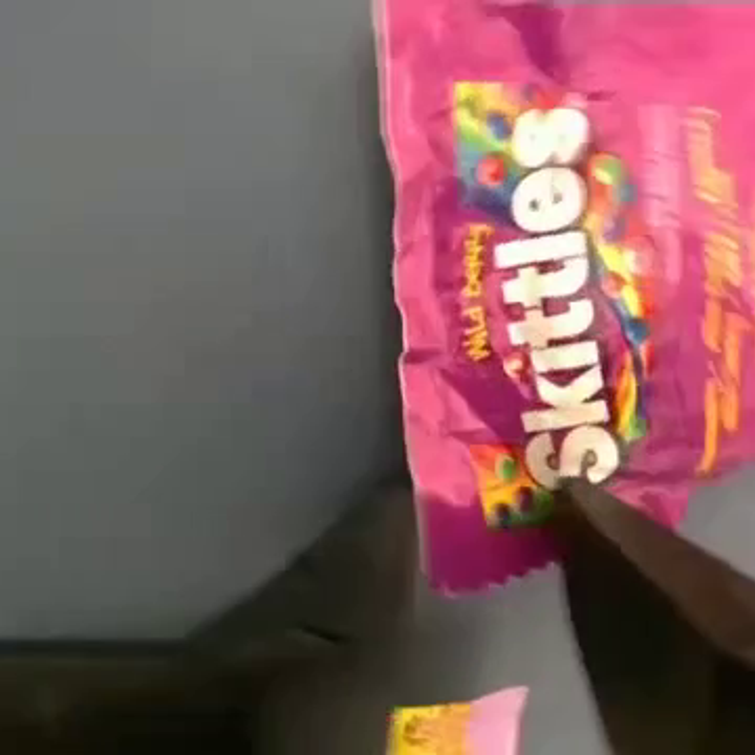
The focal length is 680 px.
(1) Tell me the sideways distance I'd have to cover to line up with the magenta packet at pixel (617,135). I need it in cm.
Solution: Right 1.6 cm
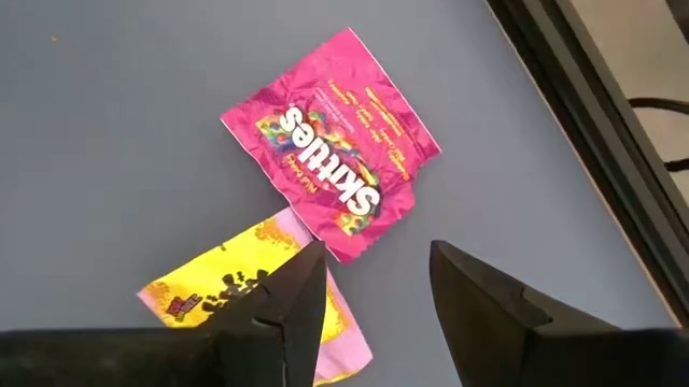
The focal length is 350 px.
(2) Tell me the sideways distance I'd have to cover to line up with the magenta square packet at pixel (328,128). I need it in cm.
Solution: Left 1.9 cm
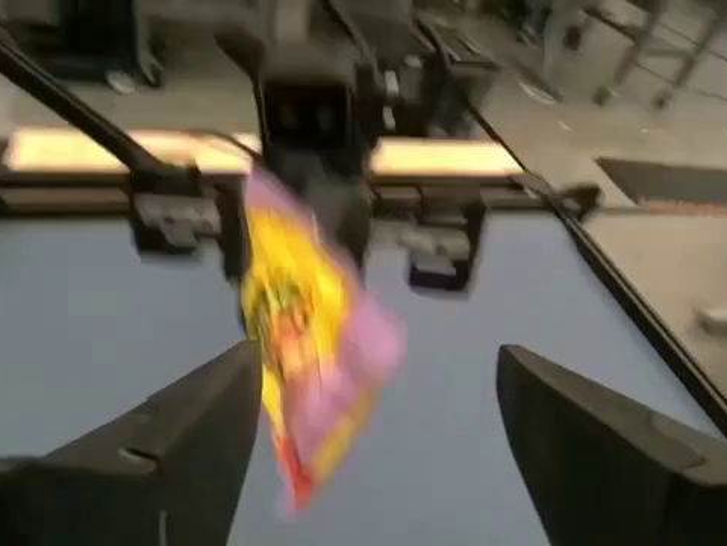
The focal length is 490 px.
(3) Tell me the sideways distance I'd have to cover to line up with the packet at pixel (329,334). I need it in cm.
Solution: Left 1.4 cm
